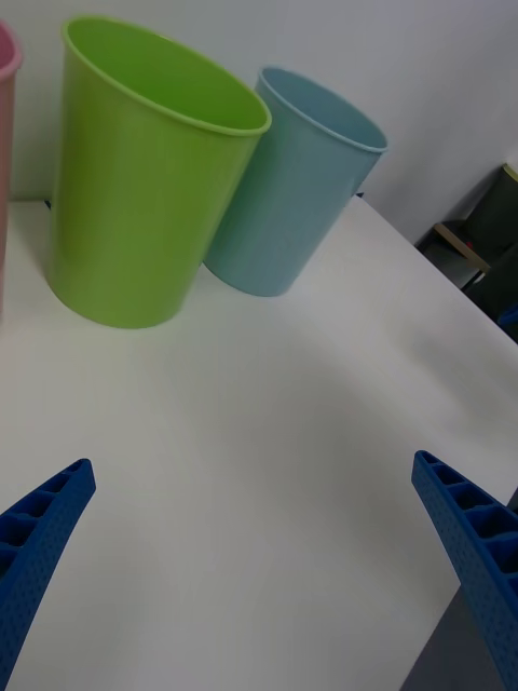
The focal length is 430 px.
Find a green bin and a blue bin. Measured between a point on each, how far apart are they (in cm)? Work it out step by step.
Green bin: at (146, 177), depth ≈ 31.5 cm
Blue bin: at (291, 184), depth ≈ 45.0 cm
Gap across the image ≈ 12.8 cm
Depth gap = 45.0 − 31.5 = 13.5 cm
Distance = √(gap across the image² + depth gap²) = √(12.8² + 13.5²) = 18.6 cm
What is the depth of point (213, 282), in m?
0.553
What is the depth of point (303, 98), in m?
0.522
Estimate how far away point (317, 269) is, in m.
0.683
